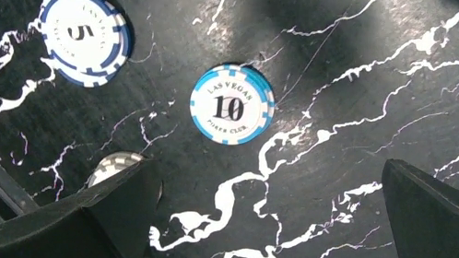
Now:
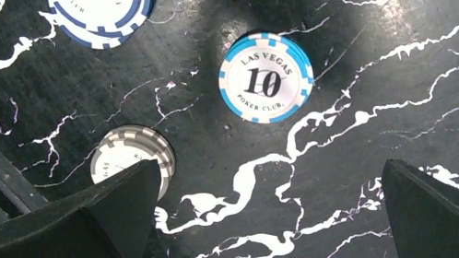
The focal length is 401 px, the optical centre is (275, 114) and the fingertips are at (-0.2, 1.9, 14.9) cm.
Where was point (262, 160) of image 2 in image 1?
[238, 179]
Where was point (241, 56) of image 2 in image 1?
[206, 86]
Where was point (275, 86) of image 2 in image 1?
[239, 110]
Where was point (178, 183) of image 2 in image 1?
[166, 203]
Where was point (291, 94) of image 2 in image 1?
[254, 117]
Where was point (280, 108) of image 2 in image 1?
[246, 130]
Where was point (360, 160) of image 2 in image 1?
[328, 175]
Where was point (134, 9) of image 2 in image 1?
[115, 52]
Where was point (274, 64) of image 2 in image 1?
[236, 92]
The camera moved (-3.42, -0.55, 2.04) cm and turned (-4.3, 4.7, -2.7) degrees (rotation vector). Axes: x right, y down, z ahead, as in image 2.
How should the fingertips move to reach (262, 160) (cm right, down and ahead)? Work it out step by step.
Match in image 1: (238, 179)
Lens distortion: small
Corrected for the turn = (238, 179) rotated by (4.3, -4.7, 2.7) degrees = (203, 146)
Shift in x = 203 - 262 = -59 px
Pixels from centre = 203 - 275 = -72 px
Depth = (focal length * move right - pixels from centre * move ahead) / shift = (401 * (-3.42) - (-72) * 2.04) / (-59) = (-1371.42 - (-146.88)) / (-59) = -1224.54 / (-59) = 20.8 cm
Right of the camera = (x - centre x) * depth / focal length = (262 - 275) * 20.8 / 401 = -0.7 cm
Down from the camera = (y - centre y) * depth / focal length = (160 - 114) * 20.8 / 401 = 2.4 cm
From the fingertips = (right, down, depth) - fingertips = (-0.7, 2.4, 20.8) - (-0.2, 1.9, 14.9) = (-0.5, 0.5, 5.9) cm
Would closing now pinch that exact spot? no
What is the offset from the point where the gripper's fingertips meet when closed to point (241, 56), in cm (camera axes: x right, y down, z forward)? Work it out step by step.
Match in image 1: (206, 86)
Lens distortion: small
Corrected for the turn = (206, 86) rotated by (4.3, -4.7, 2.7) degrees = (173, 51)
Shift in x = 173 - 241 = -68 px
Pixels from centre = 173 - 275 = -102 px
Depth = (focal length * move right - pixels from centre * move ahead) / shift = (401 * (-3.42) - (-102) * 2.04) / (-68) = (-1371.42 - (-208.08)) / (-68) = -1163.34 / (-68) = 17.1 cm
Right of the camera = (x - centre x) * depth / focal length = (241 - 275) * 17.1 / 401 = -1.4 cm
Down from the camera = (y - centre y) * depth / focal length = (56 - 114) * 17.1 / 401 = -2.5 cm
From the fingertips = (right, down, depth) - fingertips = (-1.4, -2.5, 17.1) - (-0.2, 1.9, 14.9) = (-1.2, -4.4, 2.2) cm
Would closing now pinch that exact spot? no
